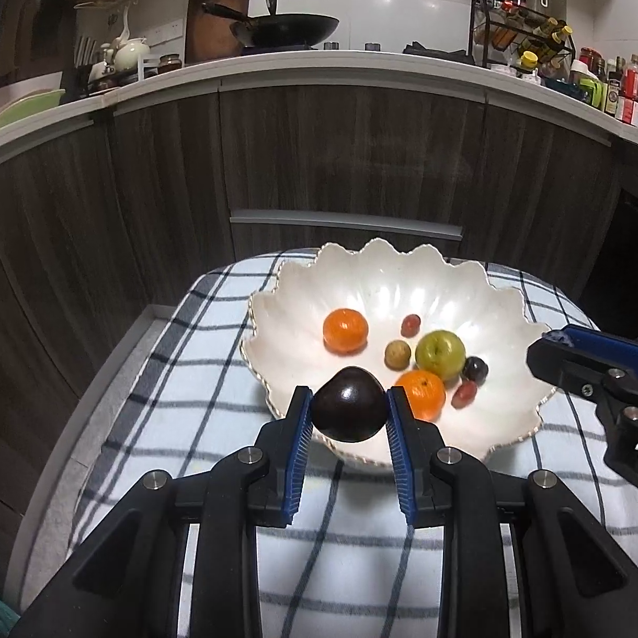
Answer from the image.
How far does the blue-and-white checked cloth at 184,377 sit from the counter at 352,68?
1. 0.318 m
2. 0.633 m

2.

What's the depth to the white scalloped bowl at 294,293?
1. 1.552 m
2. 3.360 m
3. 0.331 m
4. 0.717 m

3.

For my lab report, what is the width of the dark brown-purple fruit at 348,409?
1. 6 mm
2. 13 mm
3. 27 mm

3.

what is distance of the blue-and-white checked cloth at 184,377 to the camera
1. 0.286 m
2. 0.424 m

1.

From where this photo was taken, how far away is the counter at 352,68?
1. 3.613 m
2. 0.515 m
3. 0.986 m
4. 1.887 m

2.

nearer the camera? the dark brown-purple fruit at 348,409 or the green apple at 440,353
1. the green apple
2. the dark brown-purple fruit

2.

